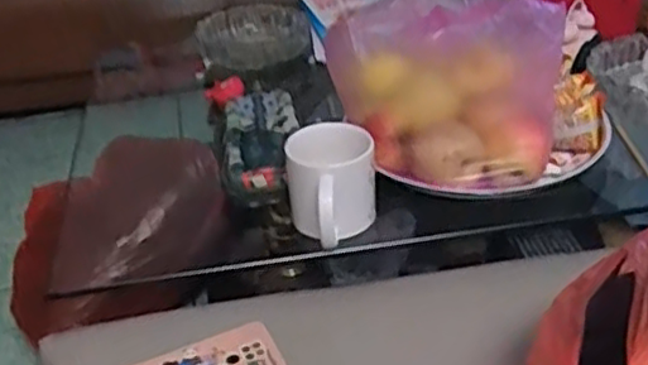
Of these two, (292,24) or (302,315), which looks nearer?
(302,315)

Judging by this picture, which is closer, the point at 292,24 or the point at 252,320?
the point at 252,320

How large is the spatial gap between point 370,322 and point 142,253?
1.496ft

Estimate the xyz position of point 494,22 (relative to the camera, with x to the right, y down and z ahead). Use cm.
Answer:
(16.9, -15.9, 79.3)

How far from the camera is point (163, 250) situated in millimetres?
1117

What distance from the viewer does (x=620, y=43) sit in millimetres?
1056

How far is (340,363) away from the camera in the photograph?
28.63 inches

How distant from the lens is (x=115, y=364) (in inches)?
28.98

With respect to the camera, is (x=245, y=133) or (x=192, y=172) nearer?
(x=245, y=133)

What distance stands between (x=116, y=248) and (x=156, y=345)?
0.37 metres

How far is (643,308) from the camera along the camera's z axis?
1.589ft

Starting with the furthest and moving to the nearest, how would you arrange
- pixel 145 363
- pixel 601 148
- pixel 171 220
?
pixel 171 220 → pixel 601 148 → pixel 145 363

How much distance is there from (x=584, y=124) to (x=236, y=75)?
0.46 metres

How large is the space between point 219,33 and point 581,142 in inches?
20.93

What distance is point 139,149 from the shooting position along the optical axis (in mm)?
1172

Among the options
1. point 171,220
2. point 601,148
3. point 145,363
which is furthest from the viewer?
point 171,220

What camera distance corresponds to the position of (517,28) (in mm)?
812

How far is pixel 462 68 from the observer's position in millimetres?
1018

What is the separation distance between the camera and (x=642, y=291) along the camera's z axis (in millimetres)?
497

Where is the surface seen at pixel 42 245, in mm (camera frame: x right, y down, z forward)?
(-405, 91, 1156)

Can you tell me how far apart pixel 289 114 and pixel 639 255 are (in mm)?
503

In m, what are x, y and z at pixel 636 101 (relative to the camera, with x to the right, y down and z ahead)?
(0.367, -0.095, 0.941)

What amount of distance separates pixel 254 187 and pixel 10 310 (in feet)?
1.83
